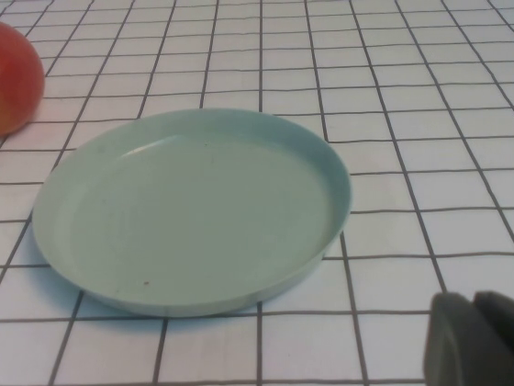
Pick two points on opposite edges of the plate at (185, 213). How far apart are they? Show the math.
True span ≈ 18.6 cm
Edge pixels: (33, 221), (349, 205)
Span in the image = √((349 − 33)² + (221 − 205)²) = 316 px
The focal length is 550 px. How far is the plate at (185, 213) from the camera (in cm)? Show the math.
Distance from the camera = focal length × true span / span in the image = 550 × 18.6 / 316 = 32.4 cm
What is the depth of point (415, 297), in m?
0.29
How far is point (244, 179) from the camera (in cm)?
37.3
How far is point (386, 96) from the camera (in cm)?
47.0
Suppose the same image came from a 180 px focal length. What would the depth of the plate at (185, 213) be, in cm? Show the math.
Distance from the camera = focal length × true span / span in the image = 180 × 18.6 / 316 = 10.6 cm
